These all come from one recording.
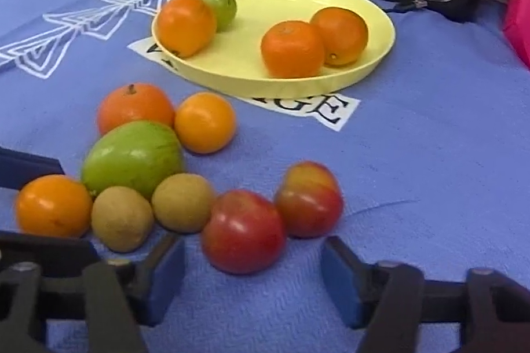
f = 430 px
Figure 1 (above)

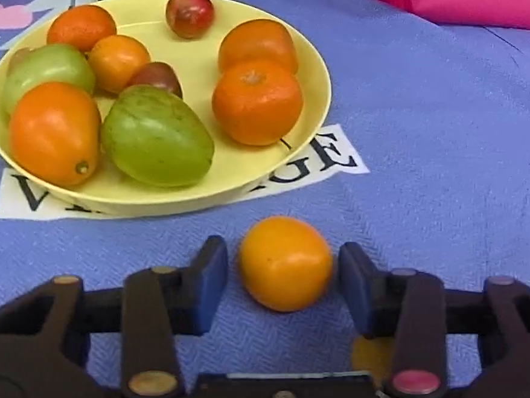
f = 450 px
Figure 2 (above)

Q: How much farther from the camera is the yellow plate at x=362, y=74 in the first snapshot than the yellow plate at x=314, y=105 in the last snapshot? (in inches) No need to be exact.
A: 2 inches.
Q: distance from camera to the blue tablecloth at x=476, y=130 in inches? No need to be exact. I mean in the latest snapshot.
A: About 10 inches.
